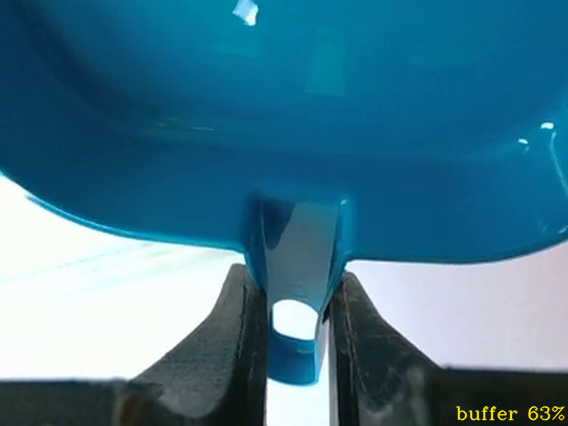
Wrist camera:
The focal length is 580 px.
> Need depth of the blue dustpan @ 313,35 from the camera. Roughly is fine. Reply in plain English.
10 centimeters, roughly.
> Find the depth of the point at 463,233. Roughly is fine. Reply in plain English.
Somewhere near 11 centimeters.
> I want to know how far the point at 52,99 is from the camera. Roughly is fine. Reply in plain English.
The camera is 11 centimeters from the point at 52,99.
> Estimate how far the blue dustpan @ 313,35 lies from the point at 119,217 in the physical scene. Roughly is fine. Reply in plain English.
I get 5 centimeters.
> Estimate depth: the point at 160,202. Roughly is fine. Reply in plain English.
12 centimeters, roughly.
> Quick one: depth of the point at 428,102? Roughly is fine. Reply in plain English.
That's 11 centimeters.
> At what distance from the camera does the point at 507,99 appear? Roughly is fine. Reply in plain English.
Roughly 11 centimeters from the viewpoint.
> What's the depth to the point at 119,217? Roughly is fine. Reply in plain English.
I'd estimate 11 centimeters.
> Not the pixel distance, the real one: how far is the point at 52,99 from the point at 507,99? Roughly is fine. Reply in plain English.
Somewhere around 9 centimeters.
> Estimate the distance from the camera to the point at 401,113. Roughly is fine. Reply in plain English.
Estimated at 11 centimeters.
